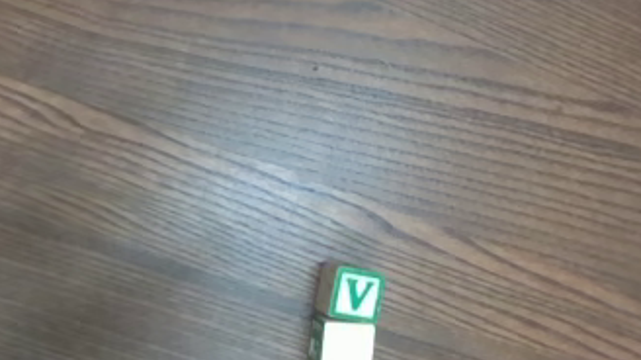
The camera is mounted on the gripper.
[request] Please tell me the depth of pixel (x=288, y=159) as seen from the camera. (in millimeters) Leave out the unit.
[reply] 389
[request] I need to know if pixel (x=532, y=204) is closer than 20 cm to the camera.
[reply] no
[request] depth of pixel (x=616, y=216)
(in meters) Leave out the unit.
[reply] 0.449
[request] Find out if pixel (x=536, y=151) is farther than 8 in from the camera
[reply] yes
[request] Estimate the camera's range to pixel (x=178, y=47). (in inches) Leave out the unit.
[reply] 14.8
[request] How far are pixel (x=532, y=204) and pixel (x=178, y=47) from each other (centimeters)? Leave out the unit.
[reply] 25.0
